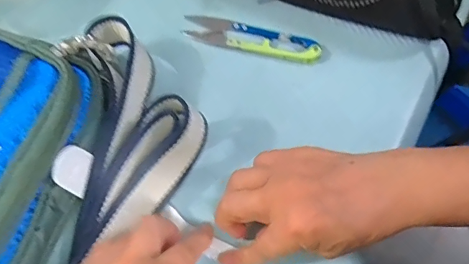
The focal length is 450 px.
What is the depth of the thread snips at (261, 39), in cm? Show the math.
Endpoints: (187, 30), (321, 56)
True size ≈ 11.8 cm
Apparent size = √((321 − 187)² + (56 − 30)²) = 136 px
Depth = focal length × true size / apparent size = 450 × 11.8 / 136 = 39.0 cm
